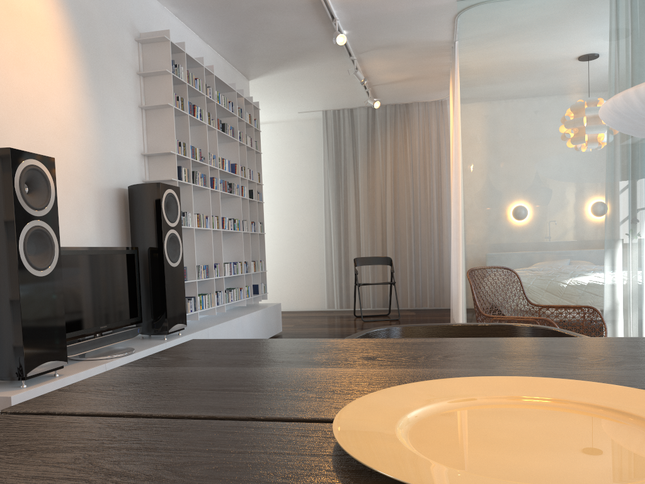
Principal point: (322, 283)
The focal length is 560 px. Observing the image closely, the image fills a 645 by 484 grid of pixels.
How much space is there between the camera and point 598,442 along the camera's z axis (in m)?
0.48

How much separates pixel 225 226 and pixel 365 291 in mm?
3204

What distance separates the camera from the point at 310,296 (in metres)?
8.18

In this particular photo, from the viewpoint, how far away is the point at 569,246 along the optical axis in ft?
14.2

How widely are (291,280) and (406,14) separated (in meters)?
4.37

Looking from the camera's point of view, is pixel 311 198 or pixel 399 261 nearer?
pixel 399 261

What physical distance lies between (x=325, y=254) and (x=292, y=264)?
0.67 metres

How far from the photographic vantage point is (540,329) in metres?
1.24

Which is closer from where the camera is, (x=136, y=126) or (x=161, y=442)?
(x=161, y=442)

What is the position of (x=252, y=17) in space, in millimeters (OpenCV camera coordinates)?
(-570, -2178, 4565)

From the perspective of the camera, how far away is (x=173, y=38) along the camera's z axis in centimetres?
444

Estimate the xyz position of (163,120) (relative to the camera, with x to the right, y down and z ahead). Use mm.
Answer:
(-1125, -1158, 3940)

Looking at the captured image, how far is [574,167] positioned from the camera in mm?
4285

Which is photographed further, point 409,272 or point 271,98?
point 409,272

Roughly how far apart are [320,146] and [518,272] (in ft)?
14.3

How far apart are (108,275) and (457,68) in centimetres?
379

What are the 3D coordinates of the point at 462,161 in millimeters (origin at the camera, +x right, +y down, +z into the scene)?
(1115, -976, 4451)

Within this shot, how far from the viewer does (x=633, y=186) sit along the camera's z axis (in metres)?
4.21

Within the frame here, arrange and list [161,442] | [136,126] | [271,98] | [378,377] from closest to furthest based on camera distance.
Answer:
1. [161,442]
2. [378,377]
3. [136,126]
4. [271,98]

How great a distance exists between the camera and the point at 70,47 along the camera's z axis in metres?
3.18

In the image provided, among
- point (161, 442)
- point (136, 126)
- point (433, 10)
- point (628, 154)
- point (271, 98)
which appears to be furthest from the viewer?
point (271, 98)

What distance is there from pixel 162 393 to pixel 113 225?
3.09m

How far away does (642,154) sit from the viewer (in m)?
4.18
